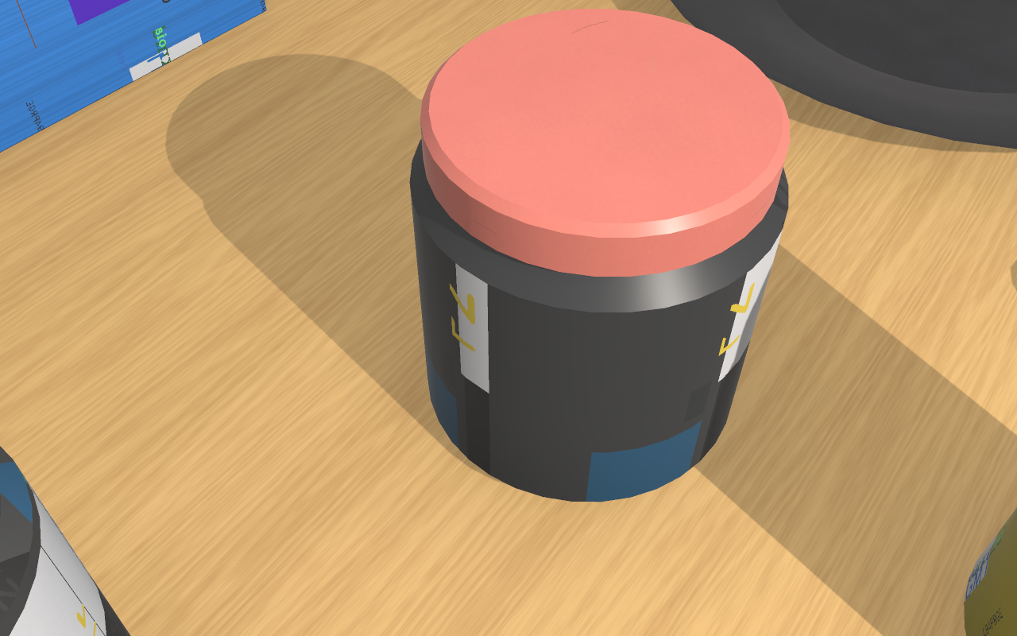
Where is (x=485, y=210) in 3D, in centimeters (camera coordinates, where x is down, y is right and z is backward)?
(-2.2, -0.5, -20.0)

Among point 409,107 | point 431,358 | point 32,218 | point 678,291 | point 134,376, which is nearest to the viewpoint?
point 678,291

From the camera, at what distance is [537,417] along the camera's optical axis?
0.774ft

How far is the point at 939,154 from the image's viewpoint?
0.366 m

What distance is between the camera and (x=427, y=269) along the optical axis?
23.0cm

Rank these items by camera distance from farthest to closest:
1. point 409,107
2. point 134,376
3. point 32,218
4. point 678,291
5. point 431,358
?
1. point 409,107
2. point 32,218
3. point 134,376
4. point 431,358
5. point 678,291

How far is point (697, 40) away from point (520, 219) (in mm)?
75

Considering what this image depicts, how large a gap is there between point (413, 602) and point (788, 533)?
0.100m

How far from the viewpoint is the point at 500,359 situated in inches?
8.90

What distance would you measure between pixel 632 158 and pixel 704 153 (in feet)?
0.050

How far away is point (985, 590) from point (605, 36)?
158 mm

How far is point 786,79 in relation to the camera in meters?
0.363

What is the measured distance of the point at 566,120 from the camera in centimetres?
21.5

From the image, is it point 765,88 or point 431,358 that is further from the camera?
point 431,358

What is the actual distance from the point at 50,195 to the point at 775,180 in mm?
260

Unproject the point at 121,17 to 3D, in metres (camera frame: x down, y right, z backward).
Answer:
(-0.114, -0.147, -0.375)

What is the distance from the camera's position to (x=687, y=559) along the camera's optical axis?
25.6 centimetres

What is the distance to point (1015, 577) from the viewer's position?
8.43 inches

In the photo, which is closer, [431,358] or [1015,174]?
[431,358]

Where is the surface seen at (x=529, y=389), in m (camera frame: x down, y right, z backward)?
(0.017, 0.005, -0.229)

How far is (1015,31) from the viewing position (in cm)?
41.4

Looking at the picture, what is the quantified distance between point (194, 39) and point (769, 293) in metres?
0.255

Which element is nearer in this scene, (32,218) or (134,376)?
(134,376)
